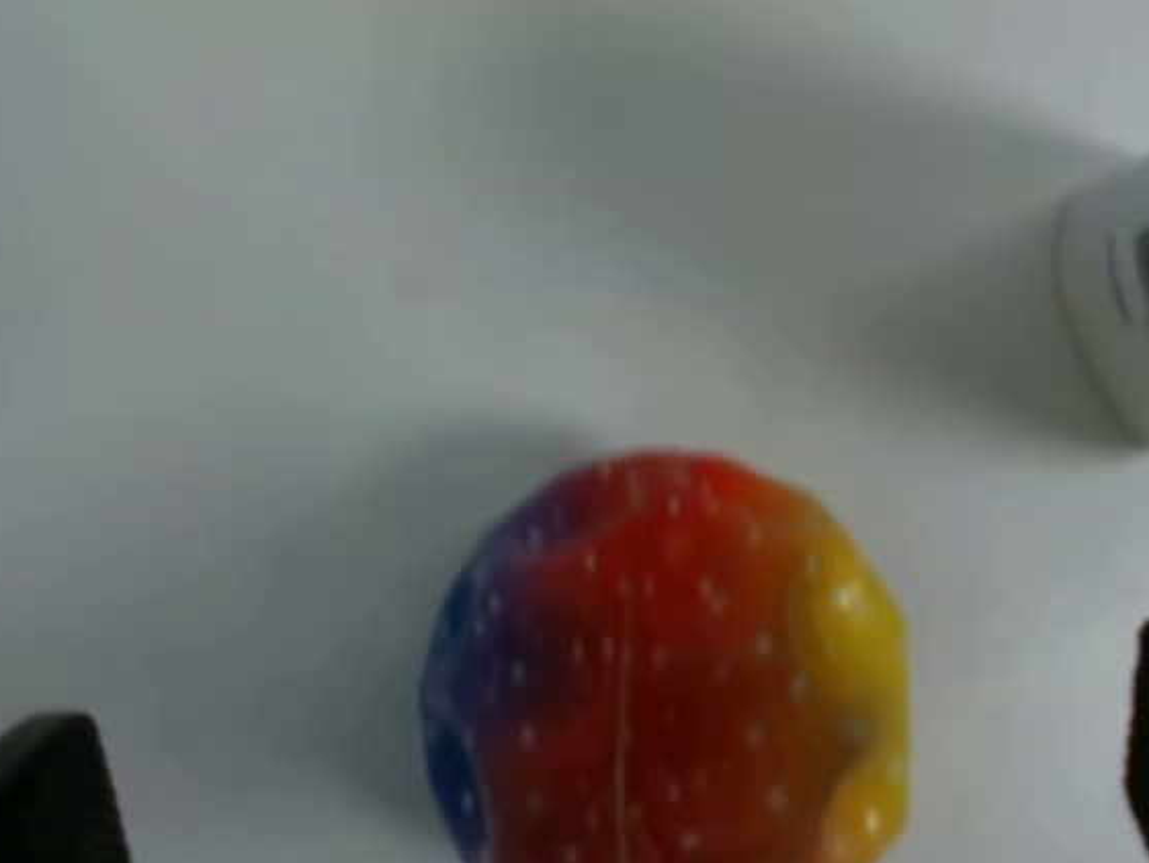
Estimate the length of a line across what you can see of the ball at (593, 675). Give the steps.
Physical size ≈ 5.9 cm
Edge pixels: (422, 675), (908, 675)
Apparent size = 908 - 422 = 486 px
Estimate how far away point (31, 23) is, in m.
0.19
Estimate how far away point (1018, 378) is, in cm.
21.0
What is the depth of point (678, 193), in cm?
20.4
